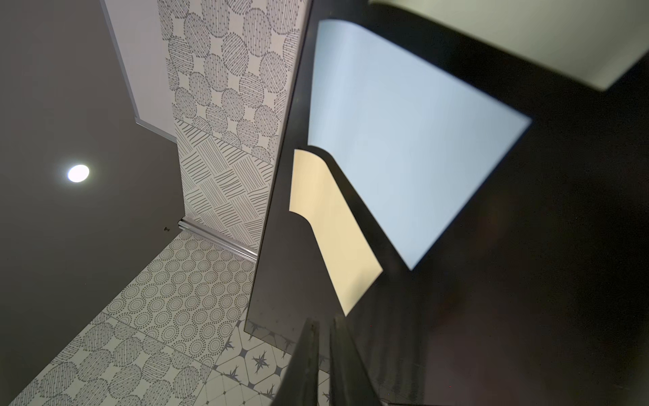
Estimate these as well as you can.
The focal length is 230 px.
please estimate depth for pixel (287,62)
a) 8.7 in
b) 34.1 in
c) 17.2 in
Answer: c
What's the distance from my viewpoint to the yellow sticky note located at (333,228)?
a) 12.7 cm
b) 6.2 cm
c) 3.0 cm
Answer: a
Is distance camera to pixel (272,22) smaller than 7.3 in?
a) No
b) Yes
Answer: a
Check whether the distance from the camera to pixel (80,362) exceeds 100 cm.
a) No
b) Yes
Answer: a
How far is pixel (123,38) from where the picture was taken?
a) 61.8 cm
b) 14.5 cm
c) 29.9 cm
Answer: a
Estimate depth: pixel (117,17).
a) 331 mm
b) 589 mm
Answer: b
